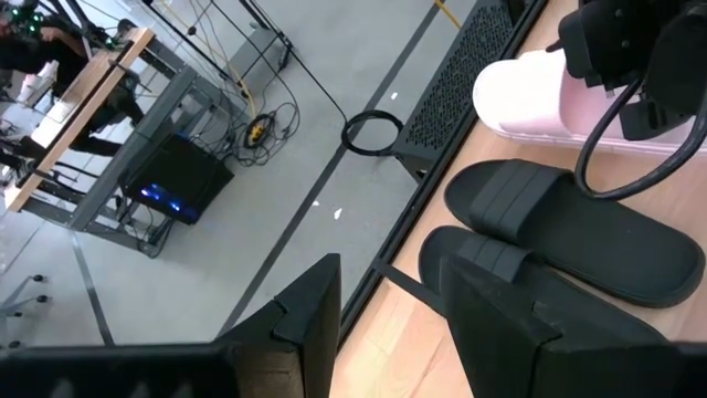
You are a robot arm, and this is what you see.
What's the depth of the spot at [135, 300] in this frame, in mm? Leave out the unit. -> 2478
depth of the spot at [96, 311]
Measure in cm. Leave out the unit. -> 267.8
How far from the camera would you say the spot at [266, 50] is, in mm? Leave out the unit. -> 2946
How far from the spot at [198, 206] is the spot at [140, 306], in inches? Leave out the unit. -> 30.7
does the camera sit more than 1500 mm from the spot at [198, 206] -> yes
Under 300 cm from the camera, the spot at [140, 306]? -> yes
